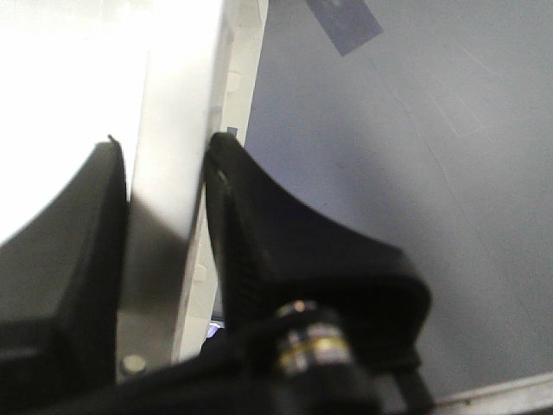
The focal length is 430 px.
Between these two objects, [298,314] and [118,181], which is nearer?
[298,314]

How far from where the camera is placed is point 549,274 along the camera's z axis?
967 mm

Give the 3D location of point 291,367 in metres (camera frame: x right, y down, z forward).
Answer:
(0.002, 0.023, 0.056)

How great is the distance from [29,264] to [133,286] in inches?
1.75

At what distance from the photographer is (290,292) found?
2.39 inches

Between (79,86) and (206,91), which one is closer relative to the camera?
(206,91)

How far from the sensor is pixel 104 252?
8.6 cm

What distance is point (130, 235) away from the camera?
0.360 feet

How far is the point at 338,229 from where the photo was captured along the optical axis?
0.078 metres

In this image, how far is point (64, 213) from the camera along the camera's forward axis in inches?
3.35

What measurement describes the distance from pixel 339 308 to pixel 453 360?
1.121 m

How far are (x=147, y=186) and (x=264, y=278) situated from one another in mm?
59

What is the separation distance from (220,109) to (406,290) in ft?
0.265

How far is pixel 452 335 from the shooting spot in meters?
1.026

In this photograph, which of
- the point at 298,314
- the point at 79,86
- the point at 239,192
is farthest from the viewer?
the point at 79,86

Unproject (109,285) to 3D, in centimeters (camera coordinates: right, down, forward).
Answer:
(-3.5, 2.0, 9.1)

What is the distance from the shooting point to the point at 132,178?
4.30 inches

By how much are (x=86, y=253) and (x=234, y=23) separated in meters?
0.081

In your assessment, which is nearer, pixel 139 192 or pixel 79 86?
pixel 139 192

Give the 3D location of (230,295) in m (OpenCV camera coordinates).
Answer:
(-0.010, 0.023, 0.095)

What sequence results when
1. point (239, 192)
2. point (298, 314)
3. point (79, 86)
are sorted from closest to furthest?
point (298, 314)
point (239, 192)
point (79, 86)

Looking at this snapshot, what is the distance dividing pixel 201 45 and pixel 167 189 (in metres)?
0.037

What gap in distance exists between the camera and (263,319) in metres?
0.065
